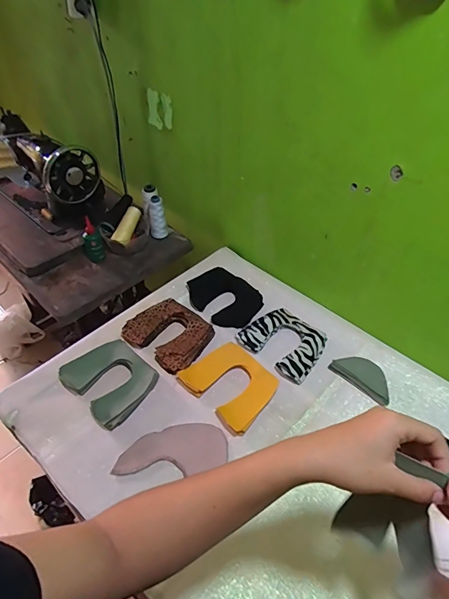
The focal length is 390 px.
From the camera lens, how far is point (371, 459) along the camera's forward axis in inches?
12.07

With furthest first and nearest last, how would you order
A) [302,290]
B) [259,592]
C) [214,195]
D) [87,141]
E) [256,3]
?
[87,141], [214,195], [302,290], [256,3], [259,592]

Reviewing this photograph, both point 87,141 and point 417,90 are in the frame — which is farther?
point 87,141

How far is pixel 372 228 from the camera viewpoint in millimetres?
691

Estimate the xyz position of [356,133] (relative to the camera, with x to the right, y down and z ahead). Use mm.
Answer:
(212, -266, 627)

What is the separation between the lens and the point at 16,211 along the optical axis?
114.0cm

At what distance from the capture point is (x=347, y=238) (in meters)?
0.736

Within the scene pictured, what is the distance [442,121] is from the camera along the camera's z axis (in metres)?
0.519

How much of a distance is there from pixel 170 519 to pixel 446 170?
0.561 m

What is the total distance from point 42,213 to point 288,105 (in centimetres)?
75.7

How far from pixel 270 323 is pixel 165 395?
0.257m

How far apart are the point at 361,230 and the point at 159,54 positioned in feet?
1.929

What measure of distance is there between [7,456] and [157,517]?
1340 millimetres

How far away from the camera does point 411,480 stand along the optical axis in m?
0.313

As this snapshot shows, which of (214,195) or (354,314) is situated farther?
(214,195)

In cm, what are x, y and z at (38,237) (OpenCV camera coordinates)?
(-47.2, -15.7, 99.2)

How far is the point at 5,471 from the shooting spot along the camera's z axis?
1.387m

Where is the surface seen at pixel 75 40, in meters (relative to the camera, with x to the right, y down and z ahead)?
(-0.417, -0.726, 1.094)

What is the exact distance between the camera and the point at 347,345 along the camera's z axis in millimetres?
795

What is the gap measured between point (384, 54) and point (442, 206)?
232mm

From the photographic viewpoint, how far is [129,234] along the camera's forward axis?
1.000 m

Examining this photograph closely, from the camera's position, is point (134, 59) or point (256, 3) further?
point (134, 59)

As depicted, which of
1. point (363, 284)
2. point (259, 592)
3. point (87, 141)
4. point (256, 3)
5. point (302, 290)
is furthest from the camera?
point (87, 141)
